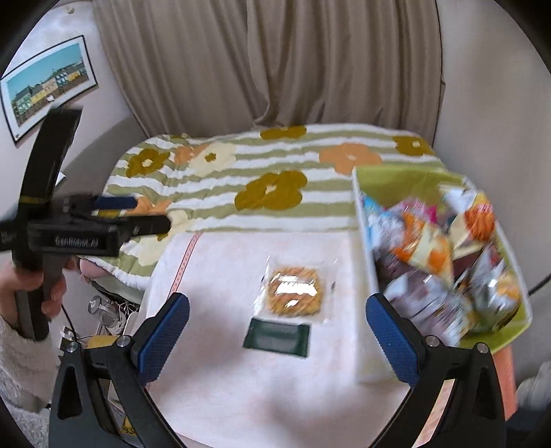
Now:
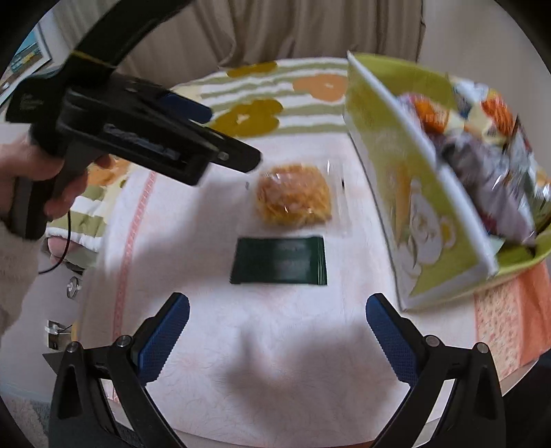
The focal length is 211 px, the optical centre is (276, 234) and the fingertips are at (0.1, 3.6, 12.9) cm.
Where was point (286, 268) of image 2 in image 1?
[280, 343]
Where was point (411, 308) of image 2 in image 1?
[367, 381]
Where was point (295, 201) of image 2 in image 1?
[293, 299]
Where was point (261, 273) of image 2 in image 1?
[263, 344]
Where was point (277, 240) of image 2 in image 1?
[277, 323]
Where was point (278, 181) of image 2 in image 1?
[283, 281]
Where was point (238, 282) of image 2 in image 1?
[247, 347]
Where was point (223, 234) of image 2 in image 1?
[241, 312]
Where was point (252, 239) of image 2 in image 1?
[261, 320]
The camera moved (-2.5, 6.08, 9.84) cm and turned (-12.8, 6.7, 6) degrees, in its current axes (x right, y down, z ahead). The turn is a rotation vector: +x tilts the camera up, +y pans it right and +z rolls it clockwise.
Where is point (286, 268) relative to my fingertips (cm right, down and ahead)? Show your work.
Match in image 1: (280, 343)
Lens distortion: too large to triangulate
Depth ≈ 21.5 cm
Right of the camera = (x − centre x) × depth / focal length = (286 − 276) × 21.5 / 211 = 1.0 cm
Down from the camera = (y − centre y) × depth / focal length = (268 − 234) × 21.5 / 211 = 3.5 cm
From the fingertips = (right, down, depth) − fingertips = (1.0, 3.5, 21.5) − (0.1, 3.6, 12.9) = (0.9, -0.1, 8.6) cm
Is that point where the fingertips would close? no
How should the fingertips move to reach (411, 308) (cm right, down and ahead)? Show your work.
Match in image 1: (367, 381)
Lens distortion: large, but it has little effect on this depth
Without the rotation = (367, 381) rotated by (12.8, -6.7, -6) degrees = (341, 308)
Shift in x = 341 − 411 = -70 px
Pixels from centre = 341 − 276 = 65 px
Depth = (focal length × move right − pixels from centre × move ahead) / shift = (211 × (-2.5) − 65 × 9.84) / (-70) = (-527.5 − 639.6) / (-70) = -1167.1 / (-70) = 16.7 cm
Right of the camera ≈ 13.3 cm
Down from the camera ≈ 7.2 cm
From the fingertips = (right, down, depth) − fingertips = (13.3, 7.2, 16.7) − (0.1, 3.6, 12.9) = (13.2, 3.6, 3.8) cm
Is that point where the fingertips would close? no
